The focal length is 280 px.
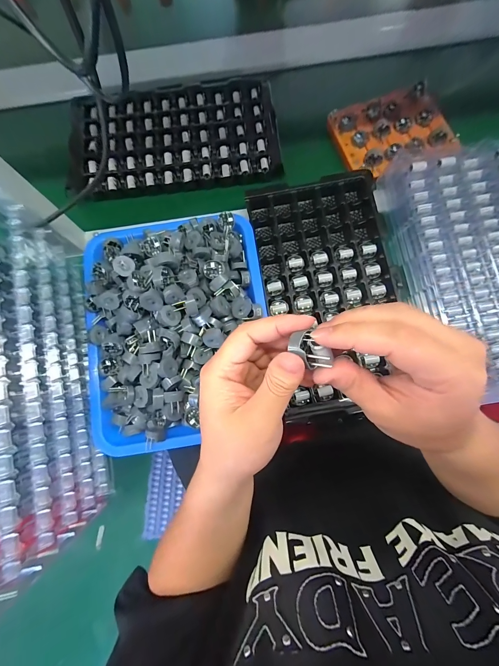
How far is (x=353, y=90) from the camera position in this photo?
1484 mm

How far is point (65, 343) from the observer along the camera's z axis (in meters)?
0.363

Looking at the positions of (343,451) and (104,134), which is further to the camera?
(104,134)

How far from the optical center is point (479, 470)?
23.0 centimetres

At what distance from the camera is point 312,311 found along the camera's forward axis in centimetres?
41.3

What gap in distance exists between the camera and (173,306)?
0.368 meters

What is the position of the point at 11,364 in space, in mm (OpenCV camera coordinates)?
(-235, 31, 272)

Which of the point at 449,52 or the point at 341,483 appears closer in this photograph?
the point at 341,483

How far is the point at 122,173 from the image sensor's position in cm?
47.8

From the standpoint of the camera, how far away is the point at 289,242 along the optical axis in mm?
452

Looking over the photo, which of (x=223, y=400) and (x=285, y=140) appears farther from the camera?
(x=285, y=140)

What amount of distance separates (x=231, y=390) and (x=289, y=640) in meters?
0.175

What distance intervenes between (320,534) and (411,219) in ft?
1.378

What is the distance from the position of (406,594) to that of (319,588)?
70 millimetres

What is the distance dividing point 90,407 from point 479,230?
60.6cm

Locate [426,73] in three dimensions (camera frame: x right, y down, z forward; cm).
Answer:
(79.3, -116.2, 123.9)

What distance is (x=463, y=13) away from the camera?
3.397 ft

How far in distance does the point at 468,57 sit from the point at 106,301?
1.681m

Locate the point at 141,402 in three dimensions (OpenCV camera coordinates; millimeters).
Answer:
(-146, 94, 373)

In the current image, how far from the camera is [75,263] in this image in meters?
0.430

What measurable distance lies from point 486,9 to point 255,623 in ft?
5.851

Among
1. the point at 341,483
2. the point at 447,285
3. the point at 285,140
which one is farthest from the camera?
the point at 285,140

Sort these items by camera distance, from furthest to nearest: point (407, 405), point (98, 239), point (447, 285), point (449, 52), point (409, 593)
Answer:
point (449, 52), point (98, 239), point (447, 285), point (409, 593), point (407, 405)
